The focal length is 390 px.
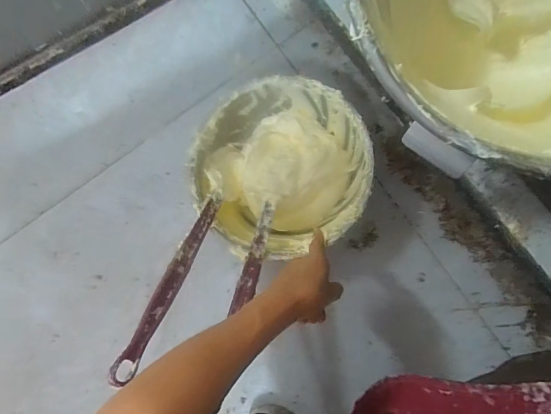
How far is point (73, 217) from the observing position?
73.1 cm

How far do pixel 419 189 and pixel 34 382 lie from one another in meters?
0.760

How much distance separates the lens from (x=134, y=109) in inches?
29.98

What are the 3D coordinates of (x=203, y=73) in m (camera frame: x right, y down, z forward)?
(-0.135, -0.251, 0.738)

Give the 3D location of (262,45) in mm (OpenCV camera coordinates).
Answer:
(-24, -296, 716)

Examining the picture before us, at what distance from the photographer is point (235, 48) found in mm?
741

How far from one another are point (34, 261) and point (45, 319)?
4.36 inches

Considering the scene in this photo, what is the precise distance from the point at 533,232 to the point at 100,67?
0.759 meters

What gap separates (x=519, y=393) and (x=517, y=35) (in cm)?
32.4

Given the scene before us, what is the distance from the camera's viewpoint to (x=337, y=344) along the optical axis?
0.630 metres

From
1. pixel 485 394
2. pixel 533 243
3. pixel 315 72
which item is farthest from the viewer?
pixel 315 72

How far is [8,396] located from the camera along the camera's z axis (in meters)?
0.704

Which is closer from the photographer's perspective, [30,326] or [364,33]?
[364,33]

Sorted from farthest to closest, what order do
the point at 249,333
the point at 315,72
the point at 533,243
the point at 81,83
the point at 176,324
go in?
the point at 81,83
the point at 315,72
the point at 176,324
the point at 533,243
the point at 249,333

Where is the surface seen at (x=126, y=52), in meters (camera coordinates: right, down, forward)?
(-0.281, -0.291, 0.738)

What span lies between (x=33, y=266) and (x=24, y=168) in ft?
0.648

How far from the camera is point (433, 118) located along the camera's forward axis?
0.931ft

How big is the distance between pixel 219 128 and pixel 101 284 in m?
0.369

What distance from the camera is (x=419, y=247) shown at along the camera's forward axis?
2.103ft

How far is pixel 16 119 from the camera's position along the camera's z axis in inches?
29.98

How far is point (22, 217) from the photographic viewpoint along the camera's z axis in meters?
0.783

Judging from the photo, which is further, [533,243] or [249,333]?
[533,243]

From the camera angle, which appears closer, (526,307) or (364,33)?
(364,33)
